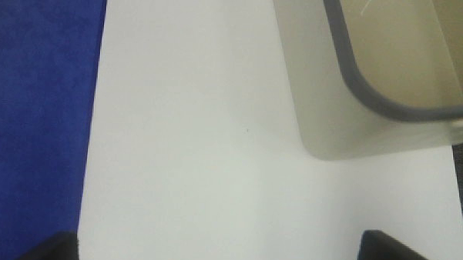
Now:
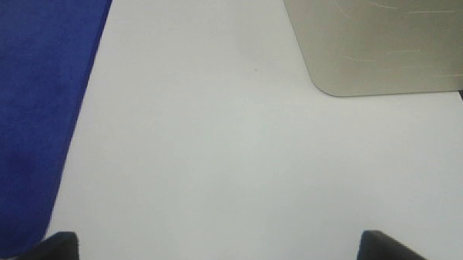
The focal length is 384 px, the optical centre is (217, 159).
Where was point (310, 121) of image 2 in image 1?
[297, 189]
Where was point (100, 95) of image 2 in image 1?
[99, 168]
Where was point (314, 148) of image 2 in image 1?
[298, 219]
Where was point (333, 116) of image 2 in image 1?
[320, 182]
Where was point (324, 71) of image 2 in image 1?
[313, 142]
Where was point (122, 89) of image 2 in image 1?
[120, 161]
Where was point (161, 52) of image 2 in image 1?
[154, 113]
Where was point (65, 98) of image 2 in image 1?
[68, 179]
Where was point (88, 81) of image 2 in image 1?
[87, 153]
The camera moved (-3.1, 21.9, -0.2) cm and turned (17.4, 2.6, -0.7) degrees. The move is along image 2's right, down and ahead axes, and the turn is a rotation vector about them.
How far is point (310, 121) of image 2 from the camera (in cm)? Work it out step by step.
Same point in image 1: (297, 189)
Lens distortion: small
Corrected for the turn = (297, 189) rotated by (-17.4, -2.6, 0.7) degrees = (283, 313)
Shift in y = 313 - 121 = 192 px
Pixels from centre = 313 - 159 = 154 px
Depth = (focal length * move down - pixels from centre * move ahead) / shift = (384 * 21.9 - 154 * (-0.2)) / 192 = (8409.6 - (-30.8)) / 192 = 8440.4 / 192 = 44.0 cm
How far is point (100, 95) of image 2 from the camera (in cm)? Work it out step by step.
Same point in image 1: (99, 168)
Lens distortion: small
Corrected for the turn = (99, 168) rotated by (-17.4, -2.6, 0.7) degrees = (71, 289)
Shift in y = 289 - 95 = 194 px
Pixels from centre = 289 - 159 = 130 px
Depth = (focal length * move down - pixels from centre * move ahead) / shift = (384 * 21.9 - 130 * (-0.2)) / 194 = (8409.6 - (-26)) / 194 = 8435.6 / 194 = 43.5 cm
